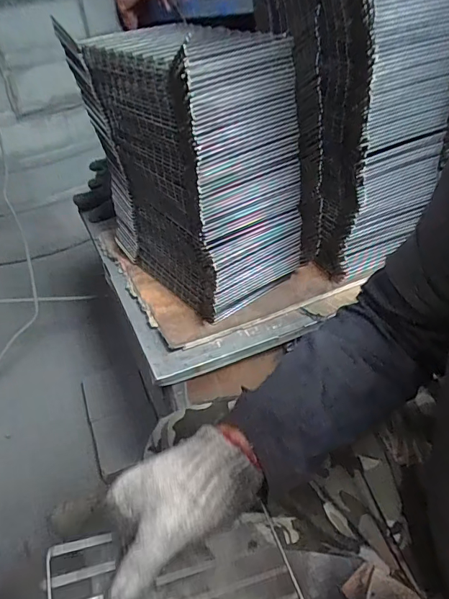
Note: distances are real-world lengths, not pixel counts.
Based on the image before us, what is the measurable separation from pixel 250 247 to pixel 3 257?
1235mm

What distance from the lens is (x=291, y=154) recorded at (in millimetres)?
644

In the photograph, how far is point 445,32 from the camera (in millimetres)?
628

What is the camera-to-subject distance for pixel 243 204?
621mm

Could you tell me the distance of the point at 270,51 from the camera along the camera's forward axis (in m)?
0.594

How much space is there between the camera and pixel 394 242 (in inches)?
30.50

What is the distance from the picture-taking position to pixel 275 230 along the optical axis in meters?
0.679

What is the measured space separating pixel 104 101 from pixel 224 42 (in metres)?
0.189

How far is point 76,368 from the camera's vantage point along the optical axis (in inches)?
48.04

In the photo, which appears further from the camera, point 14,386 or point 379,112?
point 14,386

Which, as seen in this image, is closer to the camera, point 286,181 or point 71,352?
point 286,181

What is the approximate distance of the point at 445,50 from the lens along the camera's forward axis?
64.1 centimetres

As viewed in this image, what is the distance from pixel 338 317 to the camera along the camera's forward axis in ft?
1.450

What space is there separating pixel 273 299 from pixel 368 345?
327mm

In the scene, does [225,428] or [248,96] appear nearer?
[225,428]

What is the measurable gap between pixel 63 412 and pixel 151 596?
3.048 feet

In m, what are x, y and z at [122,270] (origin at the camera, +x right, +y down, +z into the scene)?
(-0.188, -0.054, 0.805)

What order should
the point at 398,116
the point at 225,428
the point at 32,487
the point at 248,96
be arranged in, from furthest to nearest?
the point at 32,487, the point at 398,116, the point at 248,96, the point at 225,428

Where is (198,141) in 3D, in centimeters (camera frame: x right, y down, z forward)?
(-3.2, -19.1, 52.9)

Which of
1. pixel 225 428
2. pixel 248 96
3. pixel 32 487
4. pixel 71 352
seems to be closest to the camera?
pixel 225 428

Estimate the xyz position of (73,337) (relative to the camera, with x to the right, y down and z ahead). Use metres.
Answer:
(-0.440, 0.110, 1.267)

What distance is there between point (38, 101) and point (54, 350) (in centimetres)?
73.1

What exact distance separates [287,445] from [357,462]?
0.161 meters
